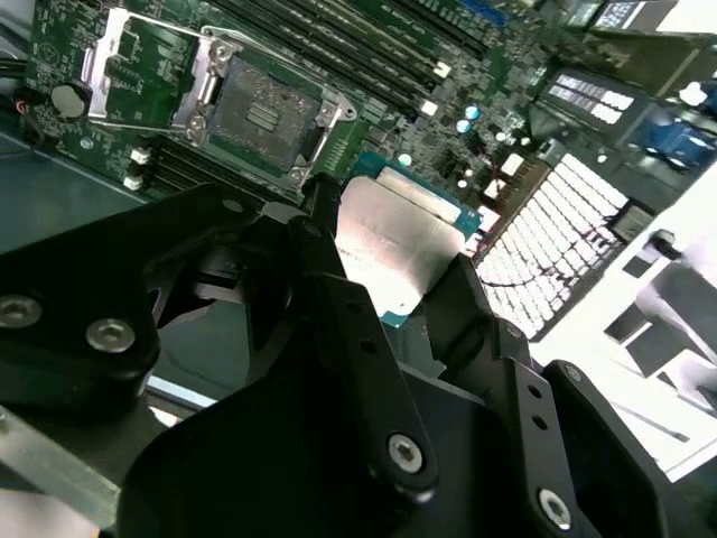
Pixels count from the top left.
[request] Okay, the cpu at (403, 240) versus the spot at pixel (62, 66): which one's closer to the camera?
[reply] cpu at (403, 240)
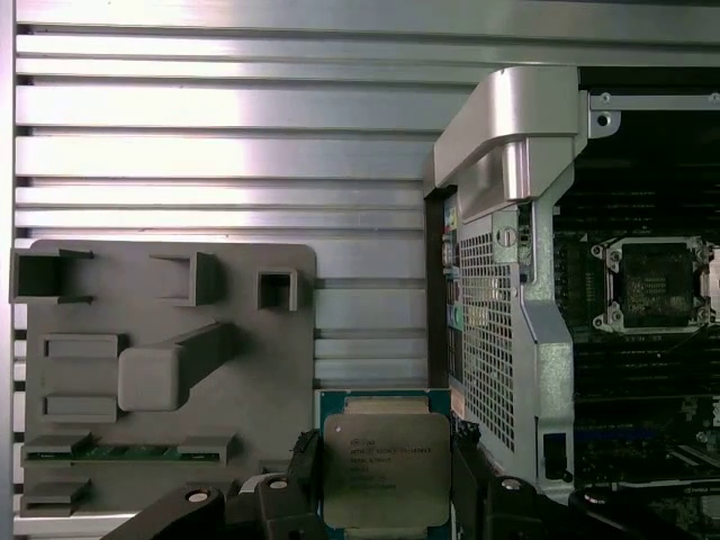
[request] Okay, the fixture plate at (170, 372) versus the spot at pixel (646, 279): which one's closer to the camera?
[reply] fixture plate at (170, 372)
